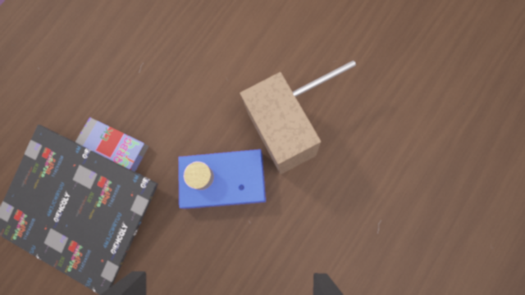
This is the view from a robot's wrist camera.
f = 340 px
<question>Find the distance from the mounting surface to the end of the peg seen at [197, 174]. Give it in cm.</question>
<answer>Around 1.5 cm.</answer>
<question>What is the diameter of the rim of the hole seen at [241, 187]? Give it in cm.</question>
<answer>Around 0.5 cm.</answer>
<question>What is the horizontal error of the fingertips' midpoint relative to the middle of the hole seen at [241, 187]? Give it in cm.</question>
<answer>Around 6.2 cm.</answer>
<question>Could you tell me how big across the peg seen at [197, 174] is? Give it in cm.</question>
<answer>Around 2.3 cm.</answer>
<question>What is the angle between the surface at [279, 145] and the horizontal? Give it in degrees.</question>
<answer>Around 0 degrees.</answer>
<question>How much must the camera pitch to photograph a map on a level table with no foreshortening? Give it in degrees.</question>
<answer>Around 14 degrees.</answer>
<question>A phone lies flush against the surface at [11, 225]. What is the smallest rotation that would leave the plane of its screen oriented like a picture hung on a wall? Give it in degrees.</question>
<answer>Around 80 degrees.</answer>
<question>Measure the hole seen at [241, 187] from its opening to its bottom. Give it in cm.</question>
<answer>Around 0.6 cm.</answer>
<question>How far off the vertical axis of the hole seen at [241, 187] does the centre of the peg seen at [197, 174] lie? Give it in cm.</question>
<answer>Around 3.8 cm.</answer>
